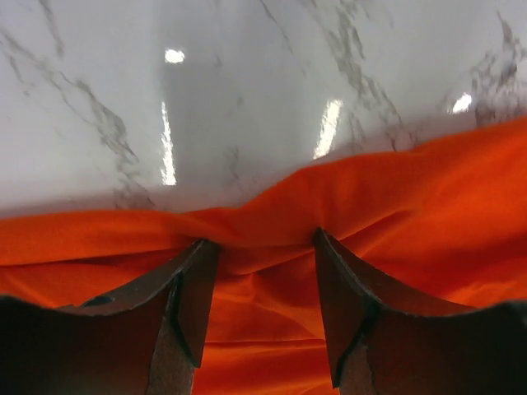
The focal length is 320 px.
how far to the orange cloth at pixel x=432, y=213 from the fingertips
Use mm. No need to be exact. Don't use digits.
seventy-six millimetres
